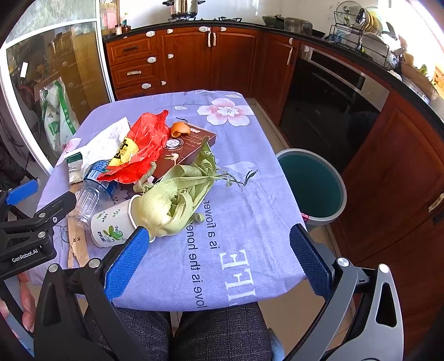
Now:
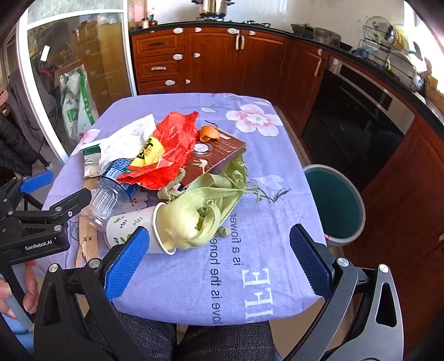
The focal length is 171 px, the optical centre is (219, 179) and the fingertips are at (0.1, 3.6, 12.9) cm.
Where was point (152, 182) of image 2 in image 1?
[128, 178]
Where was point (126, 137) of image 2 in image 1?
[104, 141]
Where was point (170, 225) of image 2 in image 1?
[145, 214]
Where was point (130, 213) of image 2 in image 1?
[111, 207]
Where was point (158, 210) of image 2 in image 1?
[132, 201]
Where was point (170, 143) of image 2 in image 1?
[143, 142]
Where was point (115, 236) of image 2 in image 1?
[98, 230]
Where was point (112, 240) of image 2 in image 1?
[97, 235]
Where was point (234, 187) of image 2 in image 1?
[204, 175]
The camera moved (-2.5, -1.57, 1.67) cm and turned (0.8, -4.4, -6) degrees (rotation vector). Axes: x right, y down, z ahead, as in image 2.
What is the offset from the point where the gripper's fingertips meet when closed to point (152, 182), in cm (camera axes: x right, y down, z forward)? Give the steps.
Same point in image 1: (128, 178)
Lens distortion: too large to triangulate
Estimated depth ≈ 21.4 cm
Right of the camera ≈ -8.8 cm
Down from the camera ≈ 0.5 cm
Offset = (right, down, depth) - fingertips = (-8.8, 0.5, 21.4) - (0.1, 3.6, 12.9) = (-8.9, -3.1, 8.5) cm
If I closed now, would that point be between the fingertips? no
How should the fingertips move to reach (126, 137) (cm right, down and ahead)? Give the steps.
Same point in image 1: (104, 141)
Lens distortion: too large to triangulate
Estimated depth ≈ 28.8 cm
Right of the camera ≈ -17.9 cm
Down from the camera ≈ -7.9 cm
Offset = (right, down, depth) - fingertips = (-17.9, -7.9, 28.8) - (0.1, 3.6, 12.9) = (-18.0, -11.5, 15.9) cm
If I closed now, would that point be between the fingertips? no
